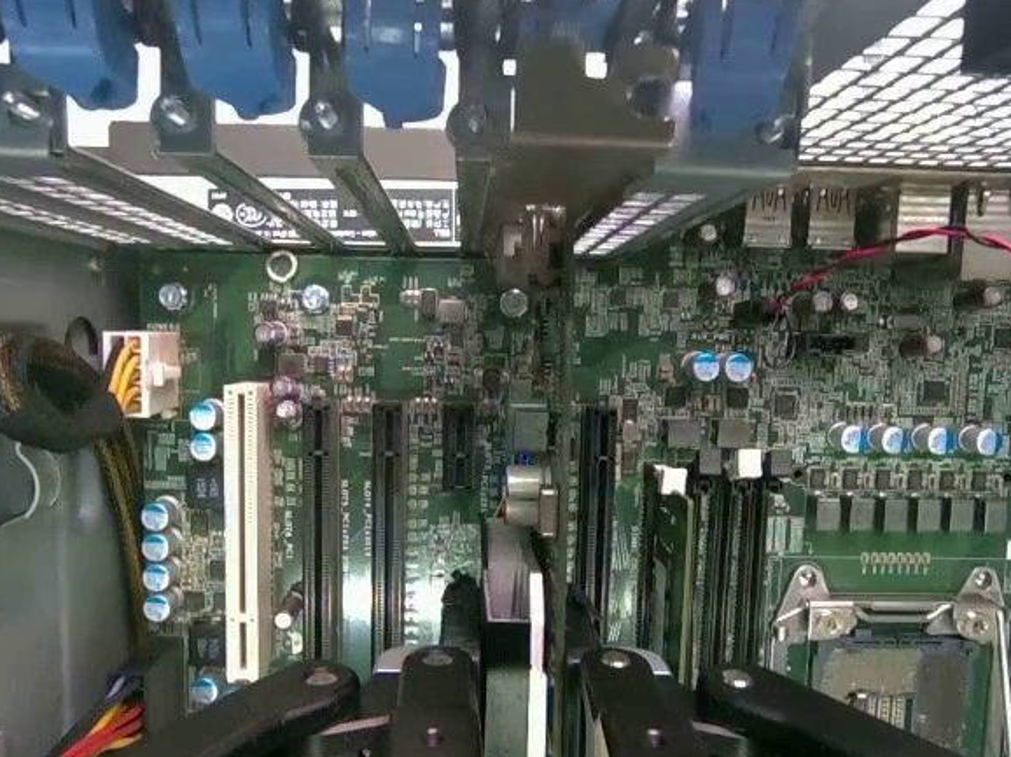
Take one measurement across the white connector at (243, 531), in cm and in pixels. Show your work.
Actual size: about 1.3 cm
Edge pixels: (225, 531), (272, 531)
Size in pixels = 272 - 225 = 47 px
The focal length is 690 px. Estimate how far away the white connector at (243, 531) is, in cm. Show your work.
Distance from the camera = focal length * actual size / size in pixels = 690 * 1.3 / 47 = 19.1 cm
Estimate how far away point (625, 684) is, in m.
0.10
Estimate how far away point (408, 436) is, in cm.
20.6
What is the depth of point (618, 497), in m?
0.21
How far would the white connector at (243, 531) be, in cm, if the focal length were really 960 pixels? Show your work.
Distance from the camera = focal length * actual size / size in pixels = 960 * 1.3 / 47 = 26.6 cm
